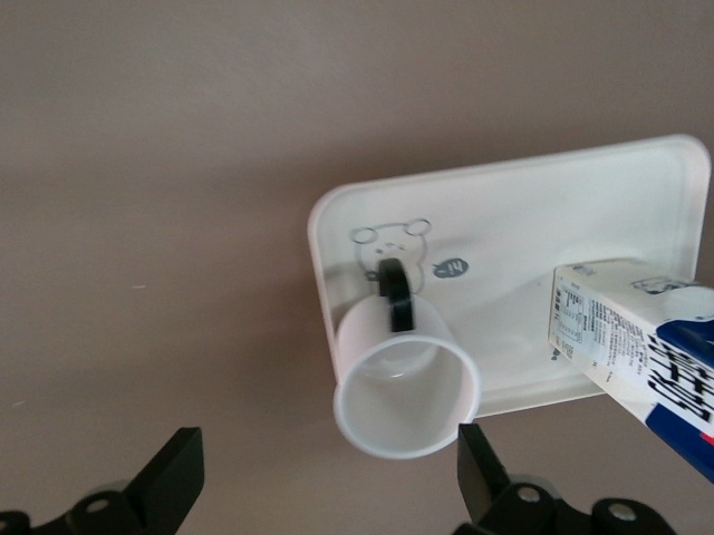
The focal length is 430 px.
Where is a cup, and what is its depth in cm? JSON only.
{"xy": [407, 383], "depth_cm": 36.5}
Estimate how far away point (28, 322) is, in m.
0.33
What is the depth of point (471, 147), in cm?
31.6
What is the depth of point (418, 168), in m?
0.32
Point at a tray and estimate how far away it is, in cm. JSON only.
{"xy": [480, 234], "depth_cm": 33.7}
